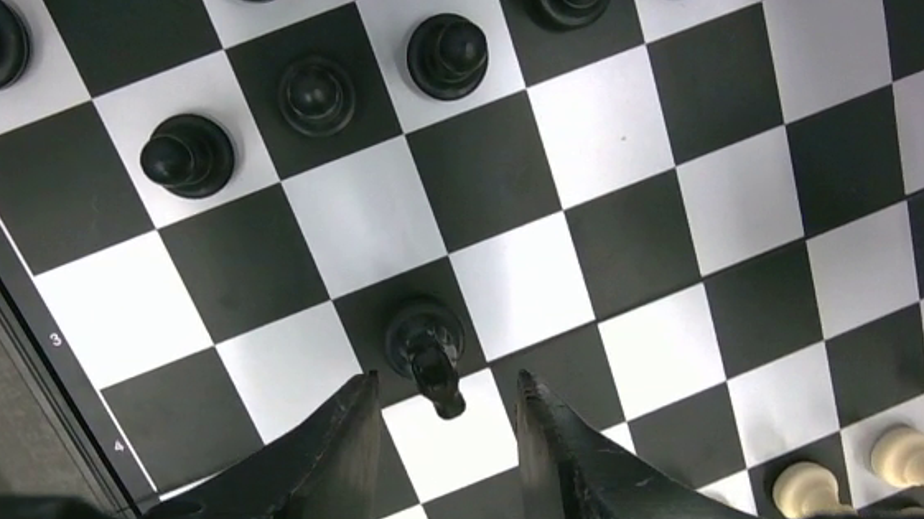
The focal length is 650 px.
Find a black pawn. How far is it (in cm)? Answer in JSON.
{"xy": [445, 46], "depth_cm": 14.2}
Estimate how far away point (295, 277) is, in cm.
18.0
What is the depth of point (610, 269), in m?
0.192
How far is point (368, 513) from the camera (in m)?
0.126
